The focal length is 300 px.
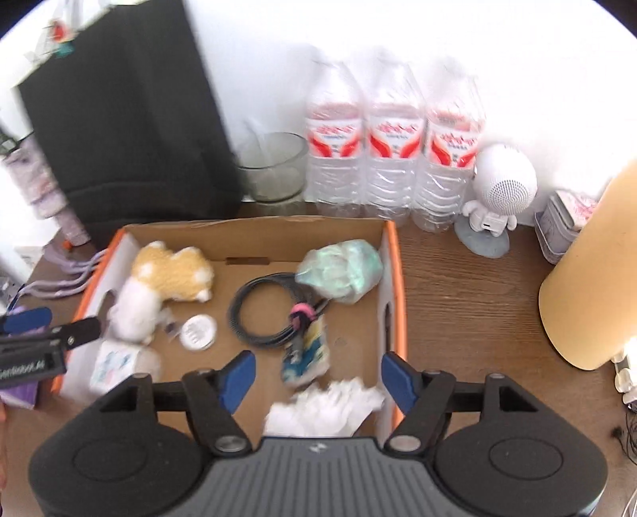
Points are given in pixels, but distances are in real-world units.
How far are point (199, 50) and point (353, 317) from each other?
13.46 inches

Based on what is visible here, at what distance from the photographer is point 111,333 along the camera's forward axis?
0.899 ft

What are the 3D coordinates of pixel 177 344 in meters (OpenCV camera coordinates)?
(-0.155, 0.063, 0.293)

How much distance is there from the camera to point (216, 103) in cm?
29.3

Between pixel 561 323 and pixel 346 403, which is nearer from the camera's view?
pixel 346 403

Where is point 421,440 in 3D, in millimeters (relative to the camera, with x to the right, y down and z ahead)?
(23, 34, 57)

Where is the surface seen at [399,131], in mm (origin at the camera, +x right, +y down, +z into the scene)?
(77, -151, 251)

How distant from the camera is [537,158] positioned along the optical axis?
0.904ft

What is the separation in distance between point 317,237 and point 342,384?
152 mm

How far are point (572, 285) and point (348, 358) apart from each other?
24.9cm

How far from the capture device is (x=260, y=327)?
0.301 metres

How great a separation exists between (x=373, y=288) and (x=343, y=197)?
0.368 ft

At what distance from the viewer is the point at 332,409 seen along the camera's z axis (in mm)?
221

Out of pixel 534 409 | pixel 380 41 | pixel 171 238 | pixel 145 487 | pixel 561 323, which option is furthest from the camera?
pixel 171 238

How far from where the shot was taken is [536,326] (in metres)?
0.275

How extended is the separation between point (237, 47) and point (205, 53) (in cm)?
4.0

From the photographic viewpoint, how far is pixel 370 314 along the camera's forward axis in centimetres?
29.9

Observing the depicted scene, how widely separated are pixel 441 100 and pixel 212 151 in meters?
0.257

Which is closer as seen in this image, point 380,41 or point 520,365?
point 380,41

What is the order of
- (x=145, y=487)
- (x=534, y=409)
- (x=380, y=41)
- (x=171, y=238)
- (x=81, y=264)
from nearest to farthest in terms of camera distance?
(x=145, y=487) < (x=534, y=409) < (x=380, y=41) < (x=171, y=238) < (x=81, y=264)

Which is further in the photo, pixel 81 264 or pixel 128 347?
pixel 81 264

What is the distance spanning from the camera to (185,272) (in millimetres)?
289

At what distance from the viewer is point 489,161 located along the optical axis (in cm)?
26.2
